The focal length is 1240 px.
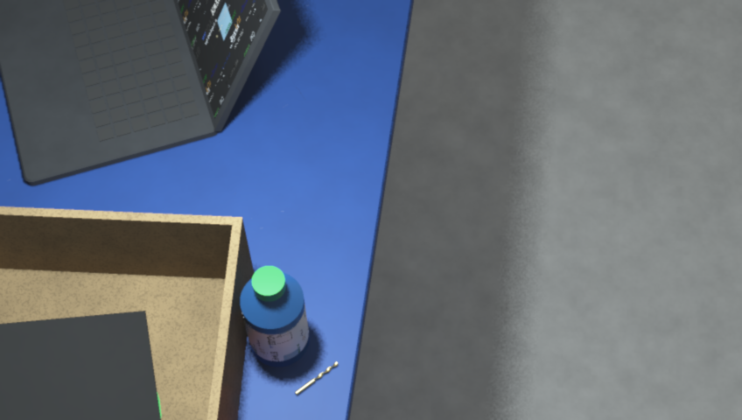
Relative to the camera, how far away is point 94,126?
135.4cm

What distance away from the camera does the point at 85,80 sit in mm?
1383

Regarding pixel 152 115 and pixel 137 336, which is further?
pixel 152 115

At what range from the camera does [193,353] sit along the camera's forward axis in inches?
48.42

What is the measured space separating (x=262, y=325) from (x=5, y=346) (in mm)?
238

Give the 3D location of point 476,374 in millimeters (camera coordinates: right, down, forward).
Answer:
(183, 284, 2147)

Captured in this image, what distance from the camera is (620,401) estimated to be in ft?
6.953

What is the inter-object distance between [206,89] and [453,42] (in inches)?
47.48

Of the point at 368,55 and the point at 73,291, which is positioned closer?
the point at 73,291

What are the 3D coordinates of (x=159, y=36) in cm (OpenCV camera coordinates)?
(-24.1, -19.8, 141.4)

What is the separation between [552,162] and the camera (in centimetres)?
235.7

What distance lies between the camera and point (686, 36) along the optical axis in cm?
250.0

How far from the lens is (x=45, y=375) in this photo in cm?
113.6

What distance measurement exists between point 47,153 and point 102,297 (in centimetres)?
18.5

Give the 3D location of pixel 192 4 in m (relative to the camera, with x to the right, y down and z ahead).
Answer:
(-0.199, -0.230, 1.387)

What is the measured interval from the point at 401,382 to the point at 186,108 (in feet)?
3.004

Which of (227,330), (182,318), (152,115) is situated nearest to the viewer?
(227,330)

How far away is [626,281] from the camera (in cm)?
223.1

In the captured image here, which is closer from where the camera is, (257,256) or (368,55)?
(257,256)

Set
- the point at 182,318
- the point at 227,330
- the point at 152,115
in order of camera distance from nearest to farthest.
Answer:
the point at 227,330
the point at 182,318
the point at 152,115

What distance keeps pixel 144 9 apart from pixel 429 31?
115.5cm

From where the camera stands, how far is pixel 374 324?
2.196 m

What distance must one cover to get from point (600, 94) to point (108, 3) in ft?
4.099
